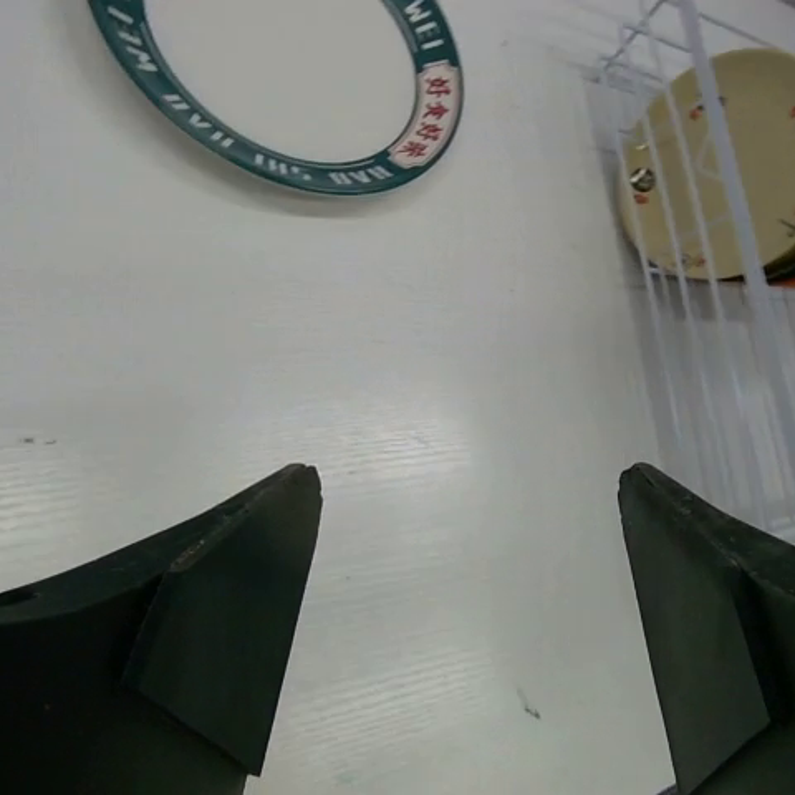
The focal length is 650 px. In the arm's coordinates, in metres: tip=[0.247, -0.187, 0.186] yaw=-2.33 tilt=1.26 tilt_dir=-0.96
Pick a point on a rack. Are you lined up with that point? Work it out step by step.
Rack: at (790, 418)
Spot straight below the gripper: (274, 548)
Gap right in the picture ≈ 0.252 m
Gap up in the picture ≈ 0.075 m
Picture right, in the arm's axes = (cos(yaw), sin(yaw)) = (cos(-2.33), sin(-2.33)) = (-0.688, -0.725)
Picture up, in the arm's axes = (-sin(yaw), cos(yaw)) = (0.725, -0.688)
Move = gap right * picture right + gap up * picture up = 0.252 * (-0.688, -0.725) + 0.075 * (0.725, -0.688) = (-0.119, -0.234) m
Target = tip + move = (0.247, -0.187) + (-0.119, -0.234) = (0.128, -0.421) m
Distance to move = sqrt((-0.119)^2 + (-0.234)^2) = 0.263 m
Lined up (within 0.02 m)? 0.263 >= 0.02, so no
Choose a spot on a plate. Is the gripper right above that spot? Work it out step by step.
Plate: at (785, 116)
Spot straight below the gripper: (274, 548)
Gap right in the picture ≈ 0.258 m
Gap up in the picture ≈ 0.270 m
Picture right, in the arm's axes = (cos(yaw), sin(yaw)) = (cos(-2.33), sin(-2.33)) = (-0.688, -0.725)
Picture up, in the arm's axes = (-sin(yaw), cos(yaw)) = (0.725, -0.688)
Move = gap right * picture right + gap up * picture up = 0.258 * (-0.688, -0.725) + 0.270 * (0.725, -0.688) = (0.018, -0.373) m
Target = tip + move = (0.247, -0.187) + (0.018, -0.373) = (0.265, -0.560) m
Distance to move = sqrt(0.018^2 + (-0.373)^2) = 0.373 m
Lined up (within 0.02 m)? 0.373 >= 0.02, so no
